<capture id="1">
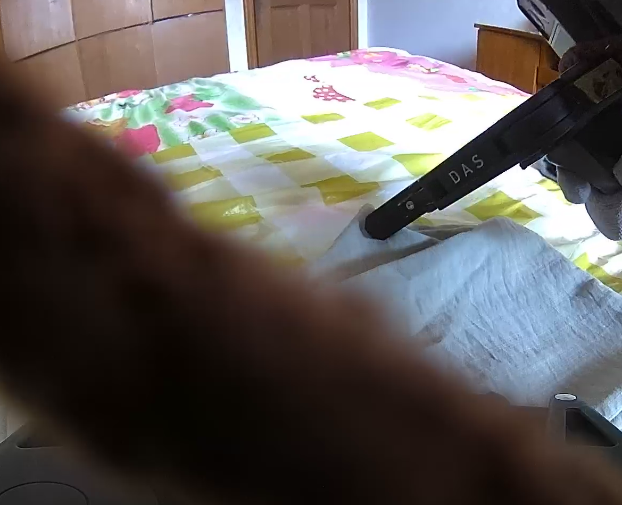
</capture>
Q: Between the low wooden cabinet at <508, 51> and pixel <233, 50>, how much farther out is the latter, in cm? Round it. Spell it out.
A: One hundred twenty centimetres
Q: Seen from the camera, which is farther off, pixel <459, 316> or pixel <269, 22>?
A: Pixel <269, 22>
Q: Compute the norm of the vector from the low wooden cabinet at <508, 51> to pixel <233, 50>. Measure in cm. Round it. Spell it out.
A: One hundred ninety-two centimetres
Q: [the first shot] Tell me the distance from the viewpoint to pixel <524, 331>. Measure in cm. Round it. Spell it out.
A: Twenty-two centimetres
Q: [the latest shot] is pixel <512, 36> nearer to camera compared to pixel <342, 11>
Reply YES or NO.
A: YES
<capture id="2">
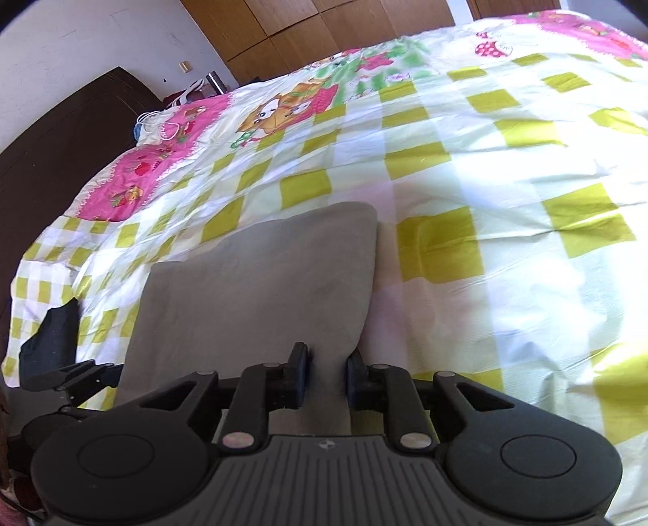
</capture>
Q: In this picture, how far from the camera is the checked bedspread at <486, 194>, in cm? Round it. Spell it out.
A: Nineteen centimetres
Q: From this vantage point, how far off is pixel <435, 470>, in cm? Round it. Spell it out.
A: Five centimetres
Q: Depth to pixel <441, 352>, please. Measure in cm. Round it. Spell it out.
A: Fifteen centimetres
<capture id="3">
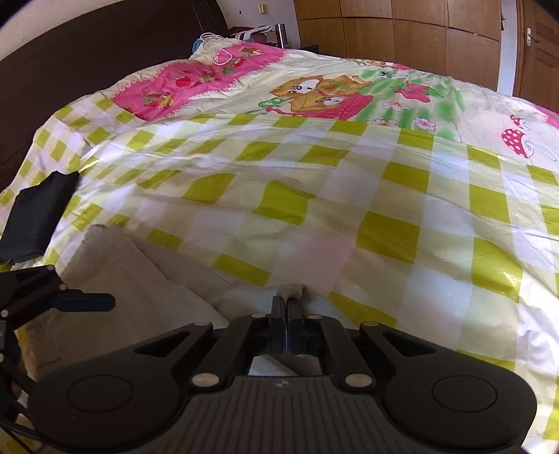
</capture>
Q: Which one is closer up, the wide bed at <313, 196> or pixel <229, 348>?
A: Pixel <229, 348>
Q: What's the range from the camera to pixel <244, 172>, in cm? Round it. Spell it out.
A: Thirty-three centimetres
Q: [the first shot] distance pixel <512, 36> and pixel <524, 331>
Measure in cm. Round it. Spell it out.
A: One hundred sixty-two centimetres
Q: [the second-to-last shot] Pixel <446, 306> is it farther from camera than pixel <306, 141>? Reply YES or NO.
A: NO
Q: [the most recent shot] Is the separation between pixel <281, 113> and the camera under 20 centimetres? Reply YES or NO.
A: NO
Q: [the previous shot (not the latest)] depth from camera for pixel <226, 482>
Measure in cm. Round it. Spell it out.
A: Four centimetres
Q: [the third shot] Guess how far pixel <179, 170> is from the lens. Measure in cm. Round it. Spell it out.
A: Thirty-nine centimetres
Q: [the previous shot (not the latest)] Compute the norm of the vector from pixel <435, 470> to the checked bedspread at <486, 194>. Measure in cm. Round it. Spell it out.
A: Twenty centimetres
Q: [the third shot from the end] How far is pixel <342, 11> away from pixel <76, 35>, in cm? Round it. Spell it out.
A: Two hundred three centimetres
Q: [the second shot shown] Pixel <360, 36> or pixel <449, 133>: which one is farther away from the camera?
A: Pixel <360, 36>
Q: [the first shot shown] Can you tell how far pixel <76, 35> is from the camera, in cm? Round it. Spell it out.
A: One hundred sixty-three centimetres
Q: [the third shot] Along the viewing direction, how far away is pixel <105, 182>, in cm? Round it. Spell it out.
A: Forty-three centimetres
